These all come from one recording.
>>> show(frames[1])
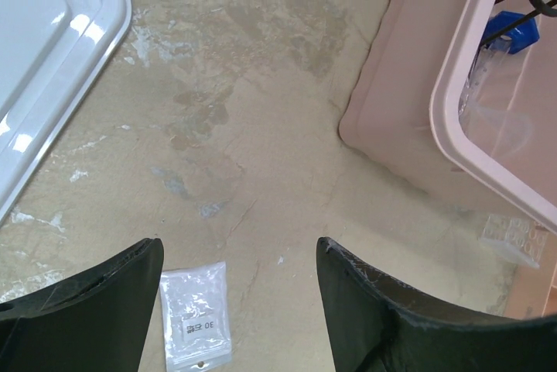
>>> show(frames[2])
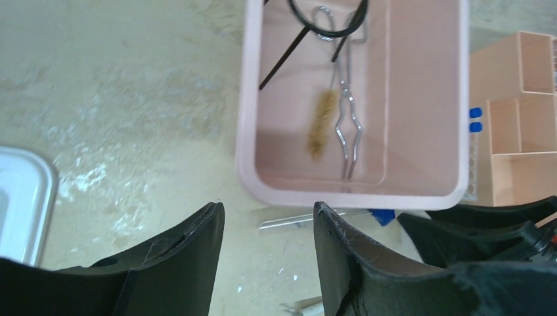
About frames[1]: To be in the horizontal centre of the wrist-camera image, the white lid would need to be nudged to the right.
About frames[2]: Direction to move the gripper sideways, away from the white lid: right.
